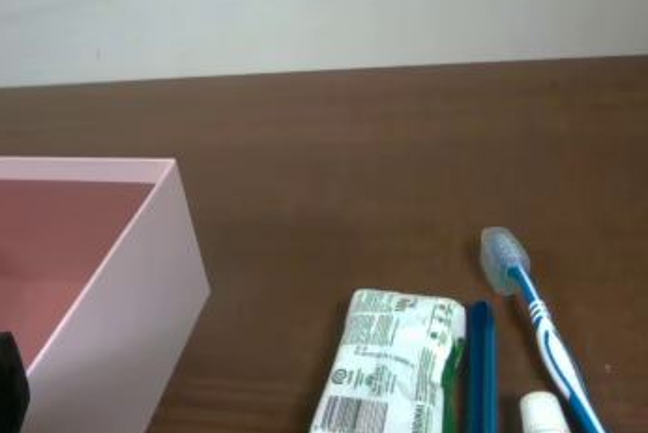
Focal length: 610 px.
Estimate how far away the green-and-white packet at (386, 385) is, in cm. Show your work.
True size: about 5.4 cm
Endpoints: (327, 378), (456, 394)
Apparent size = sqrt((456 - 327)^2 + (394 - 378)^2) = 130 px
Distance = focal length * true size / apparent size = 610 * 5.4 / 130 = 25.3 cm
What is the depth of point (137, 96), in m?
0.631
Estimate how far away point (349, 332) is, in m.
0.284
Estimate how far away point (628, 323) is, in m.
0.306
